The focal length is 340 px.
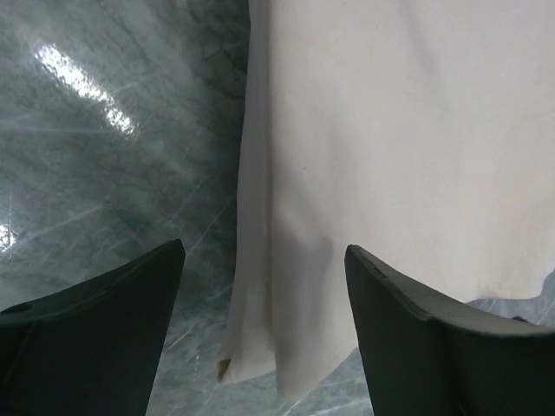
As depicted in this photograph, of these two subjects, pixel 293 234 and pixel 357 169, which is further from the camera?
pixel 357 169

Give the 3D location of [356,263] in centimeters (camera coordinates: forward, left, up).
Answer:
(12.9, -3.1, -2.0)

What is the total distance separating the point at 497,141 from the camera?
22.8cm

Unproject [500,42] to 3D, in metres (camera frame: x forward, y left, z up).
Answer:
(0.210, -0.141, 0.105)

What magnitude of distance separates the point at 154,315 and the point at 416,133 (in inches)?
6.32

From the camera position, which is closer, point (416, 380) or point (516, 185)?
point (416, 380)

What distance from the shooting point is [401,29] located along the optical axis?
162mm

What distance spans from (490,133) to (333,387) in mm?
255

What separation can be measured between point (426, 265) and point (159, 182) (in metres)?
0.171

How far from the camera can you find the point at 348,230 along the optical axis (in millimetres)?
163

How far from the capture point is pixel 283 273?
0.461ft

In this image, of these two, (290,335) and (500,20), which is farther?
(500,20)

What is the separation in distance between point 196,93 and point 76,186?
0.084 meters

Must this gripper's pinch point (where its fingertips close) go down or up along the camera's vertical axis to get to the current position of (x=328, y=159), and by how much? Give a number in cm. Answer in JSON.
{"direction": "up", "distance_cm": 4.0}

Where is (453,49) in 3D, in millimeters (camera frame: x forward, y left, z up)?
(191, -101, 91)

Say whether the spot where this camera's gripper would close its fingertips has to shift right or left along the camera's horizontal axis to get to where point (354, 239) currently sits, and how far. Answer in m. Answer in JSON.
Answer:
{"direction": "right", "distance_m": 0.044}

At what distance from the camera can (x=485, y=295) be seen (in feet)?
0.827

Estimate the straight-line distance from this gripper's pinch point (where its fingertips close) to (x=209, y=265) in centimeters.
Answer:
8.8

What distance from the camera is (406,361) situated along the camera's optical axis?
0.079 m

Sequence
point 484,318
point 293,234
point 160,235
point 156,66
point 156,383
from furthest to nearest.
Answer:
point 156,383 → point 160,235 → point 156,66 → point 293,234 → point 484,318

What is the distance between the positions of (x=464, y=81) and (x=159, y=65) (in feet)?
0.583

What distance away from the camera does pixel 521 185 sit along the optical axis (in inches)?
9.36

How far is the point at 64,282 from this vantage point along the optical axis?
0.185 m

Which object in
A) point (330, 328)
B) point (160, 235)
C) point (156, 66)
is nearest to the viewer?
point (330, 328)

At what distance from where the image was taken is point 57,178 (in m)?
0.173

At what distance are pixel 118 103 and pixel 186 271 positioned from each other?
0.107 meters

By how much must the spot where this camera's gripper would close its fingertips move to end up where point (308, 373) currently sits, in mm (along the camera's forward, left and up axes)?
(5, -21, -57)
